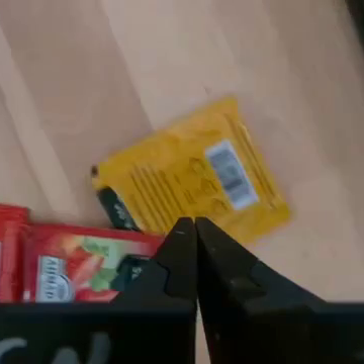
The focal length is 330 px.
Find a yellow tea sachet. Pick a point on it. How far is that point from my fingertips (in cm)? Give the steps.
Where the fingertips would meet: at (187, 237), depth ≈ 10.9 cm
Yellow tea sachet: at (193, 182), depth ≈ 14.7 cm
Forward = object depth - fingertip depth = 14.7 - 10.9 = 3.8 cm
Right of the fingertips ≈ 0.7 cm
Down from the fingertips ≈ -1.8 cm
Total distance = √(forward² + right² + down²) = √(3.8² + 0.7² + (-1.8)²) = 4.3 cm
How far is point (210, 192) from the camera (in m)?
0.147
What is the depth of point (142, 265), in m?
0.155
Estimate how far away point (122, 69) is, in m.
0.150
